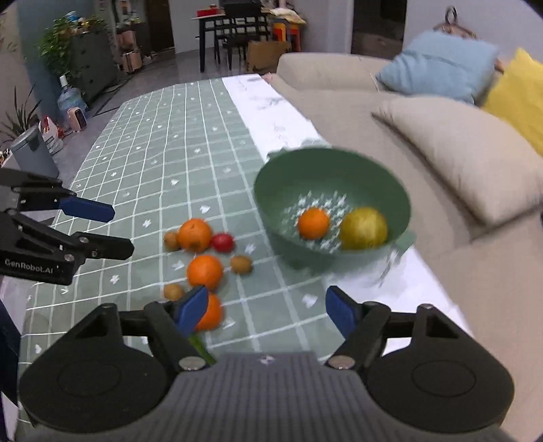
How wide does the hand have to open to take the orange at (x=314, y=223)? No need to be exact.
=> Edge to edge, the orange at (x=314, y=223) spans 4 cm.
What is the depth value of the orange at (x=314, y=223)? No need to be exact.
=> The range from the camera to the orange at (x=314, y=223) is 32 cm.
